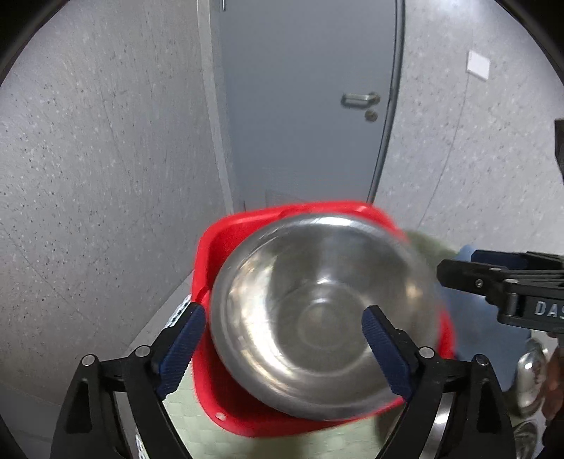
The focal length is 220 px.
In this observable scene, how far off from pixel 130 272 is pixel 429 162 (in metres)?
1.557

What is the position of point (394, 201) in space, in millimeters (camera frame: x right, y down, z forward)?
(515, -195, 932)

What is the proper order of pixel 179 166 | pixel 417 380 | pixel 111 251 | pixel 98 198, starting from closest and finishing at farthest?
1. pixel 417 380
2. pixel 98 198
3. pixel 111 251
4. pixel 179 166

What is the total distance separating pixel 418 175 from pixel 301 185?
0.650 meters

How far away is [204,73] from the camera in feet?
3.032

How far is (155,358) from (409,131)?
37.53 inches

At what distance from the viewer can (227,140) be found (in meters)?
1.262

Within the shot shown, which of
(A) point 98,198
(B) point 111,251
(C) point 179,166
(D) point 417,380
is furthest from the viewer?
(C) point 179,166

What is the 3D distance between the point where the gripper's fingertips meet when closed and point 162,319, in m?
1.366

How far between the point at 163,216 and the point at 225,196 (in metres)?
0.537

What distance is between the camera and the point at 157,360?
0.063 m

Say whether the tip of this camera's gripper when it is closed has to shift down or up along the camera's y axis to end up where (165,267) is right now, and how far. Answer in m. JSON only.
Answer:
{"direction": "down", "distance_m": 0.119}

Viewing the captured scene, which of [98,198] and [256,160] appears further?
[256,160]

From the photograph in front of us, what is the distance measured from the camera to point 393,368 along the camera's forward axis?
0.238ft

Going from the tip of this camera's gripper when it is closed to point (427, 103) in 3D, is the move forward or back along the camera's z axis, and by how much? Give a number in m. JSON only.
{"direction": "forward", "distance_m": 0.433}

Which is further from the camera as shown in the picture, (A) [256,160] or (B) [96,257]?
(A) [256,160]

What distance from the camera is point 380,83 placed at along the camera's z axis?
63.7 centimetres

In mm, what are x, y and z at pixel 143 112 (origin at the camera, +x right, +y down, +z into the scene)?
(-674, -627, 751)

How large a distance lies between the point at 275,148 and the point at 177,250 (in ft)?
2.879

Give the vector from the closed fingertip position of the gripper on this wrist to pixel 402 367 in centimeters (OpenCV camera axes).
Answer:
(4.6, 1.4, -6.3)

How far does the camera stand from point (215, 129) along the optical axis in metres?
1.191

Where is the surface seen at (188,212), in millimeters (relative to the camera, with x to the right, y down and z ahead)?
(-609, -199, 1295)

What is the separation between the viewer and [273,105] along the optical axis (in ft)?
3.139

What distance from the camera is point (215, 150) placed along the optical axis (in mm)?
1307

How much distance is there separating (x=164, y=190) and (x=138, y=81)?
63.6 cm

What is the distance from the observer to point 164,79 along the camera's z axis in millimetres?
749

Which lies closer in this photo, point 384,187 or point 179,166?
point 384,187
